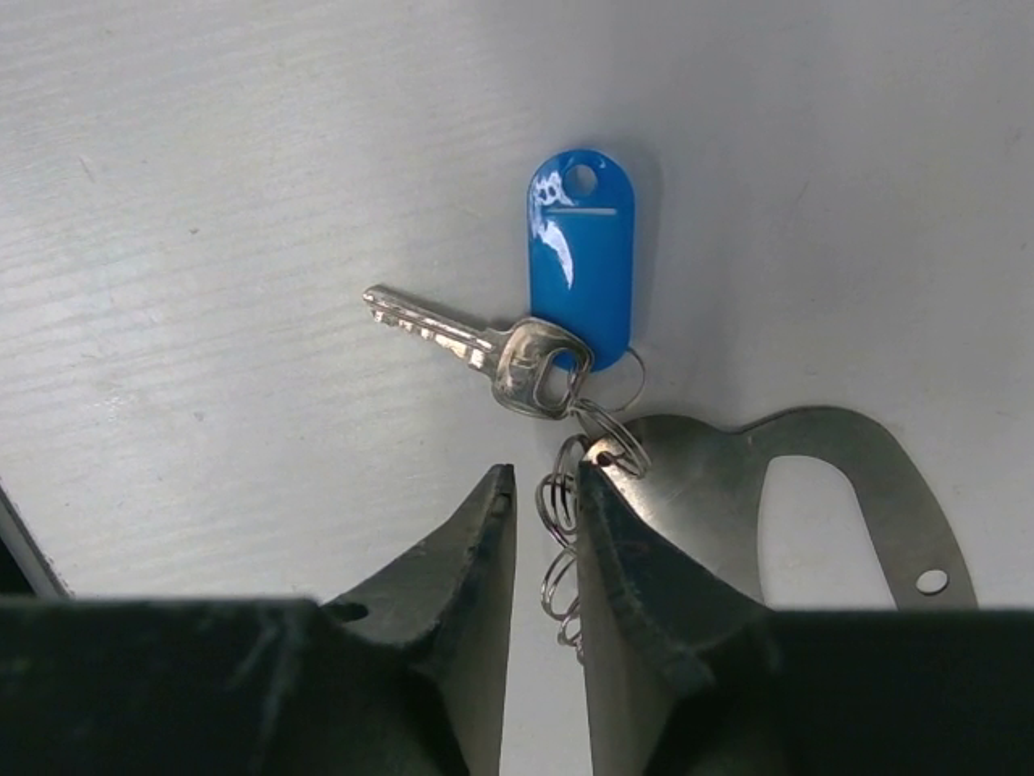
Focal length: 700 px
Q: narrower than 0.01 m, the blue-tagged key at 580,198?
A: No.
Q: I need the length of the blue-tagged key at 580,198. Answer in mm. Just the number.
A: 38
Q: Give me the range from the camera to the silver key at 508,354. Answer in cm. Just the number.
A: 15.6
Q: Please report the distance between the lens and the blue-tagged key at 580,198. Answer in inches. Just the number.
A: 5.4
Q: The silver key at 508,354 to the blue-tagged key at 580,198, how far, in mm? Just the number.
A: 39
